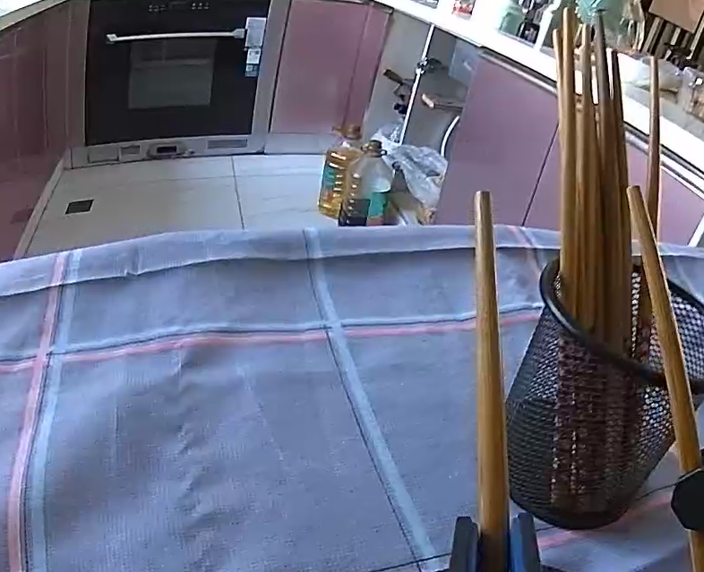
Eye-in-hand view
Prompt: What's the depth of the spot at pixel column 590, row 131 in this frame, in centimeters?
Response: ~21.7 centimeters

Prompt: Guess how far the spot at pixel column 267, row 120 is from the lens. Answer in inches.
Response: ~94.5 inches

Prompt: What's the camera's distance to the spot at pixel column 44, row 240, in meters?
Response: ~1.731 meters

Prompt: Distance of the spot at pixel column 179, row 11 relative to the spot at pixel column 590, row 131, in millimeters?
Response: ~2245 millimeters

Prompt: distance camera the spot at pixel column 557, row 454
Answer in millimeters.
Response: ~206 millimeters

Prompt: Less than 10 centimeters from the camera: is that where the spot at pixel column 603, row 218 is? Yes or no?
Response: no

